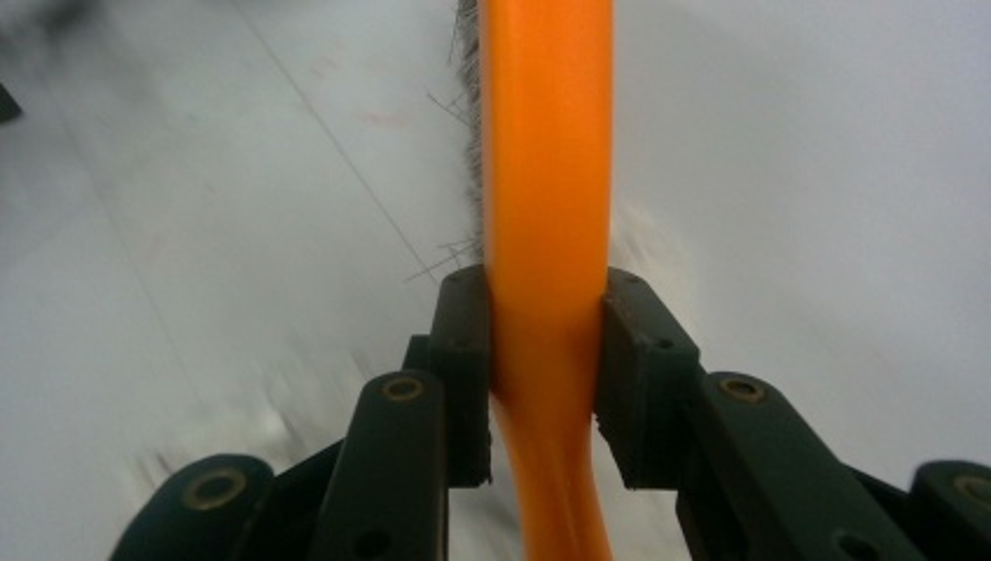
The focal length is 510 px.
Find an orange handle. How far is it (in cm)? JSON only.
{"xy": [545, 38], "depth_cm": 8.4}
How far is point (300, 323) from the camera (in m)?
0.175
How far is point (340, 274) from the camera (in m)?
0.177
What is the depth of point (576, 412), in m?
0.094
